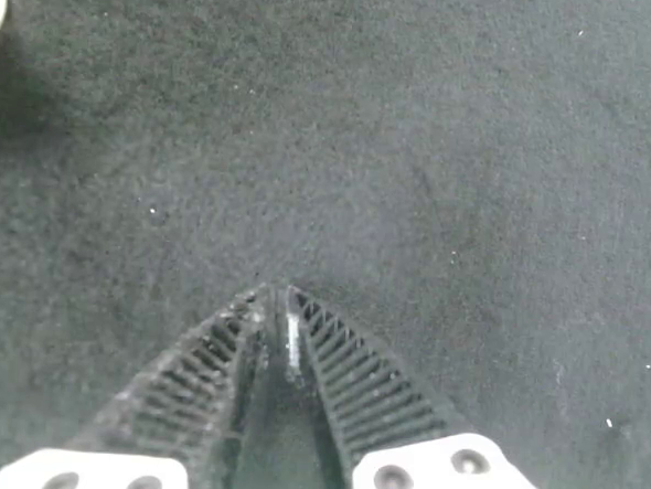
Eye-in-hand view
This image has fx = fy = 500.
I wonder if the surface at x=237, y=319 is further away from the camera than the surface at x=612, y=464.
no
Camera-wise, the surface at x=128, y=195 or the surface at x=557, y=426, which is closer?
the surface at x=128, y=195
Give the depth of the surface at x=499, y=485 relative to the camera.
about 7.6 centimeters
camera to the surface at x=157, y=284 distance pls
about 13.8 centimeters
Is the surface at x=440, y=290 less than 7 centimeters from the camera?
no
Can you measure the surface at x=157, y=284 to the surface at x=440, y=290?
about 9.0 centimeters
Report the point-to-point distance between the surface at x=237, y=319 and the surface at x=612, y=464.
about 15.3 centimeters
